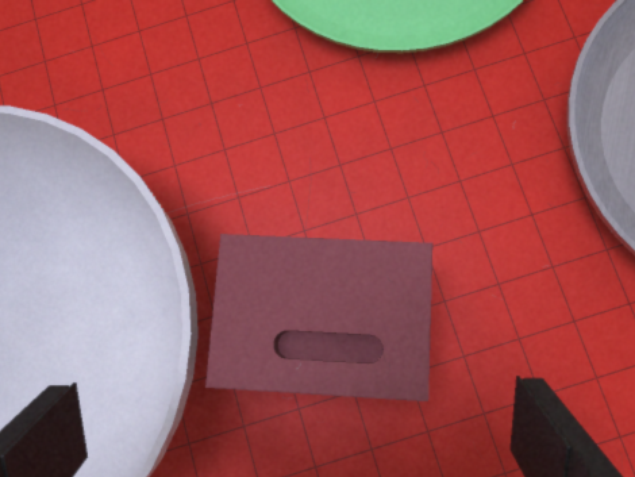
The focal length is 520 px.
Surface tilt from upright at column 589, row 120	67°
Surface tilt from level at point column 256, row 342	0°
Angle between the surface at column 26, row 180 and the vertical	38°
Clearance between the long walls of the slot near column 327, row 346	0.01 metres
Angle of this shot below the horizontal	76°
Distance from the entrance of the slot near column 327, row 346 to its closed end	0.01 metres
